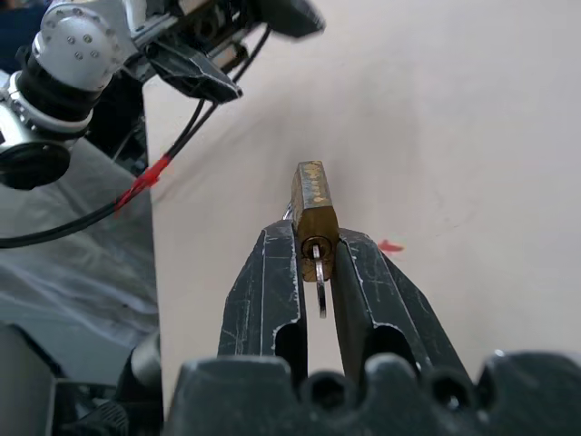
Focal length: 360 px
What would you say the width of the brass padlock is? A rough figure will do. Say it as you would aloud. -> One centimetre
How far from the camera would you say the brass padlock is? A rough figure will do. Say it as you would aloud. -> Nine centimetres
